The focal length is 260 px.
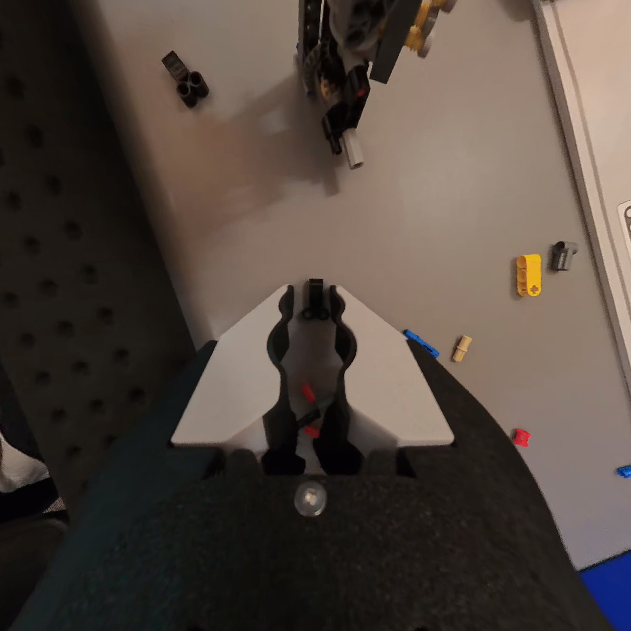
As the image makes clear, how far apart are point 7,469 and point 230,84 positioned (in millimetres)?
366

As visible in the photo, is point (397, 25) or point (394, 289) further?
point (394, 289)

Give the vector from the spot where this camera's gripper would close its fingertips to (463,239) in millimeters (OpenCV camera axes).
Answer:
(86, -29, 1)

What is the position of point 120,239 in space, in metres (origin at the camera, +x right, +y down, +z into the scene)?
(-0.098, -0.038, 0.133)

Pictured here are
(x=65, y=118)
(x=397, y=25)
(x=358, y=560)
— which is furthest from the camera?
(x=65, y=118)

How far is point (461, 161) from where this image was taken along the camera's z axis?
148 millimetres

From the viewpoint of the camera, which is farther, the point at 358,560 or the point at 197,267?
the point at 197,267

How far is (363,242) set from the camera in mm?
153

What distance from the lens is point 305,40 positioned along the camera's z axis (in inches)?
4.70

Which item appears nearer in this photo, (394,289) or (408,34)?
(408,34)

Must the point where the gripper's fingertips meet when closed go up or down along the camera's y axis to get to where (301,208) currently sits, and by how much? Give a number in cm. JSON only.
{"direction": "up", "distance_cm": 4.6}

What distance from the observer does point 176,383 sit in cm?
7.8

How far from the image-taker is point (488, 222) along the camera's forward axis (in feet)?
0.50

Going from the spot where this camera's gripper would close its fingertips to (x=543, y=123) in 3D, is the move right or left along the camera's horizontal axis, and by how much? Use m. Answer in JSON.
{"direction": "right", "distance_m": 0.127}

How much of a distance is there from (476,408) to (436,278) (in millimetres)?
101

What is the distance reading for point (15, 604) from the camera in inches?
7.64

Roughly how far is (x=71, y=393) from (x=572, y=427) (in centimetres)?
29.0

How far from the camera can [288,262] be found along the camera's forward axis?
0.506ft

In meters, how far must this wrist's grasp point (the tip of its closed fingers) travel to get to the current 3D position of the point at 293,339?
0.03

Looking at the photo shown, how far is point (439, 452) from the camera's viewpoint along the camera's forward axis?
6.1 centimetres

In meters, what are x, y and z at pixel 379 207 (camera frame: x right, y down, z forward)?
(0.036, -0.061, 0.151)

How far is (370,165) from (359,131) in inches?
0.73

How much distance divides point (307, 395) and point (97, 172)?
0.518 ft

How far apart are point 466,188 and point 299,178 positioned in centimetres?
9.5

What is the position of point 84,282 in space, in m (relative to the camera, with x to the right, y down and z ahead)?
(-0.117, -0.017, 0.134)

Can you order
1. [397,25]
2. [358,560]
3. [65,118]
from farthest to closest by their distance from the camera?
[65,118], [397,25], [358,560]

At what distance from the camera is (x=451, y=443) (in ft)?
0.21
